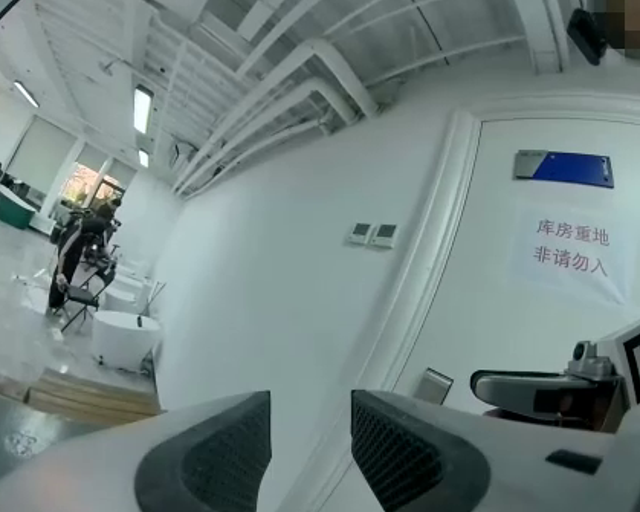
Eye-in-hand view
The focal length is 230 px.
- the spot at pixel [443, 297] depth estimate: 2 ft
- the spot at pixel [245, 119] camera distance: 6 ft
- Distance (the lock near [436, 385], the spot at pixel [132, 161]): 17 ft
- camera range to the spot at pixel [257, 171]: 7 ft
